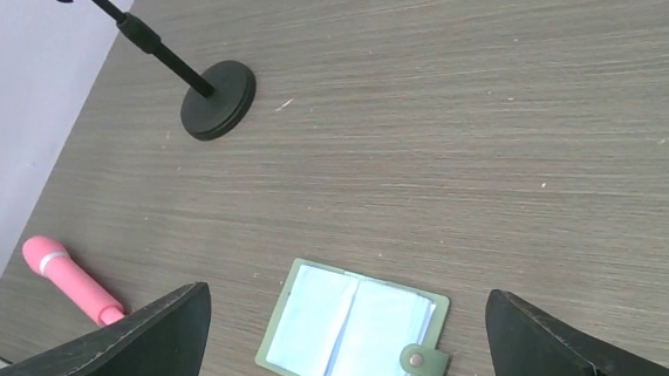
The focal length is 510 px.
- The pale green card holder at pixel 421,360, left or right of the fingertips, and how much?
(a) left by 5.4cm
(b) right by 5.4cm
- (b) right by 5.4cm
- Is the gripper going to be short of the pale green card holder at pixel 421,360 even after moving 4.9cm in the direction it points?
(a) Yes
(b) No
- (a) Yes
